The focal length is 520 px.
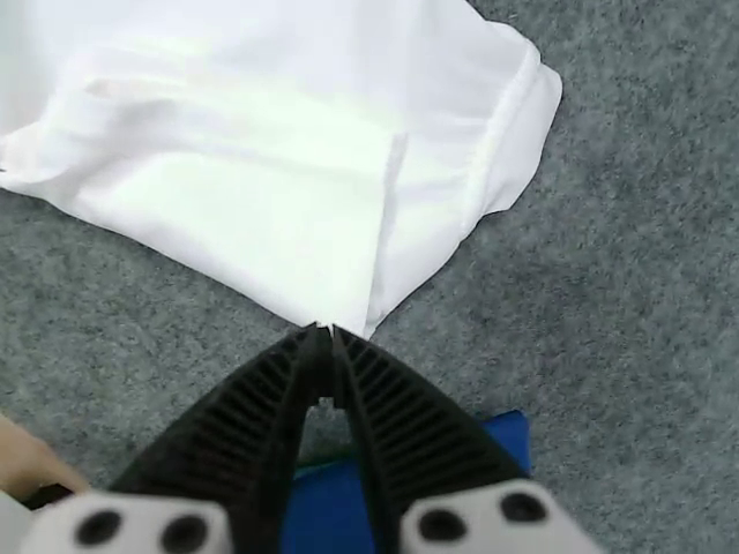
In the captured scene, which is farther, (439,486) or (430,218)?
(430,218)

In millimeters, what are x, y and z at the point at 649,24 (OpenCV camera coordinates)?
(110, -94, 202)

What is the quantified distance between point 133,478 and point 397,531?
0.042 m

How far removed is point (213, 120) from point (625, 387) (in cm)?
22.3

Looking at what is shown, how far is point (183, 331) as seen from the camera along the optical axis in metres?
0.211

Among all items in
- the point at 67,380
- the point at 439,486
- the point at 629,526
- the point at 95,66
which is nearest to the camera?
the point at 439,486

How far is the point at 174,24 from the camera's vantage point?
0.176m

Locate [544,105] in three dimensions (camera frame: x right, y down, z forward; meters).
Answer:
(0.070, -0.064, 0.205)

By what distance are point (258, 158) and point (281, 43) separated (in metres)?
0.041

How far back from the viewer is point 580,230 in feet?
0.735

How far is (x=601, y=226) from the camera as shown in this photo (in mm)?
225

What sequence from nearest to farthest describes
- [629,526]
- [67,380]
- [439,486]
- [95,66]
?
[439,486], [95,66], [67,380], [629,526]

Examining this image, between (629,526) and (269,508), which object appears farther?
(629,526)

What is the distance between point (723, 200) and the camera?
23.2cm

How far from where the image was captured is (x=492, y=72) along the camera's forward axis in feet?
0.648

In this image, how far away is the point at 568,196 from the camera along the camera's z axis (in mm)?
218

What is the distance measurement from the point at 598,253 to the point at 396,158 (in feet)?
0.330

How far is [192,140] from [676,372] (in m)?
0.245

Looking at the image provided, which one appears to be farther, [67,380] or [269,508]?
[67,380]

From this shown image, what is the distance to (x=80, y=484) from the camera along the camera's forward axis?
0.226m

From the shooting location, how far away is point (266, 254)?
199mm

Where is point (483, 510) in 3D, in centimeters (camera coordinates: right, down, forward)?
(1.7, 3.4, 7.5)

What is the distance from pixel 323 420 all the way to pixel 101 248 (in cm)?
11.7
